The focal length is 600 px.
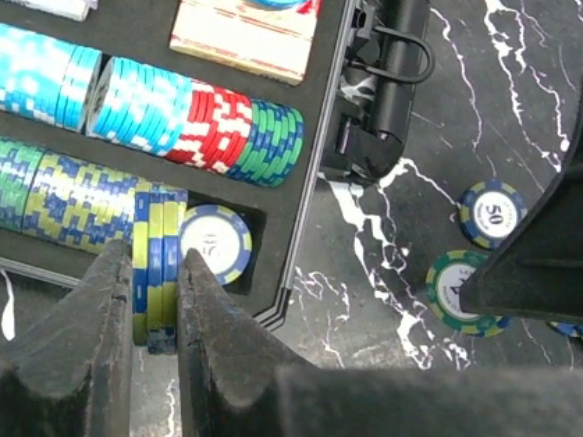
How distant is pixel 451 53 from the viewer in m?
0.383

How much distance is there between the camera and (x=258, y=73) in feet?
0.944

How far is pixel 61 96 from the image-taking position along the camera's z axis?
9.67 inches

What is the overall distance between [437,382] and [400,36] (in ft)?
1.084

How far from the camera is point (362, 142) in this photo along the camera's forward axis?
12.43 inches

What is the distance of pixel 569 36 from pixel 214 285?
1.213ft

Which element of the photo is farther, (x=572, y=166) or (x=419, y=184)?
(x=419, y=184)

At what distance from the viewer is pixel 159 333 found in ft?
0.424

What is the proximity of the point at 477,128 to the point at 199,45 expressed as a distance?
7.31 inches

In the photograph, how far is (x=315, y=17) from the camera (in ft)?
0.961

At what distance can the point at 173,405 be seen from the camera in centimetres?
30.9

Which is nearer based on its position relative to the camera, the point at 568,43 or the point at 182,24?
the point at 182,24

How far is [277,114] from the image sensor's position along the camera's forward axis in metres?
0.275

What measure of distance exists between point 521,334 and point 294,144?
185mm

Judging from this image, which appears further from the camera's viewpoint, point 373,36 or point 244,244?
point 373,36

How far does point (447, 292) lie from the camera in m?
0.356

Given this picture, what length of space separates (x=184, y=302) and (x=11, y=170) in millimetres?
166

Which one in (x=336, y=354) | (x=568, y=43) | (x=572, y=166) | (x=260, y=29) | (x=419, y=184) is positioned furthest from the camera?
(x=568, y=43)

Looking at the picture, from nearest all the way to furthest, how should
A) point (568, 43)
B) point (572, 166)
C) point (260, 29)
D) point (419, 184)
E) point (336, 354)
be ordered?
point (572, 166)
point (260, 29)
point (336, 354)
point (419, 184)
point (568, 43)

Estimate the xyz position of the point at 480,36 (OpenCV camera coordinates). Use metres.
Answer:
(0.112, -0.111, 0.391)

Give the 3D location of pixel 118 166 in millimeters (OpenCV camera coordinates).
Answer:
(-78, -23, 264)

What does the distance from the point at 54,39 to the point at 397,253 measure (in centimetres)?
21.6

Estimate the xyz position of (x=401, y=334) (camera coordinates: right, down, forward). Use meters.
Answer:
(0.057, 0.063, 0.351)
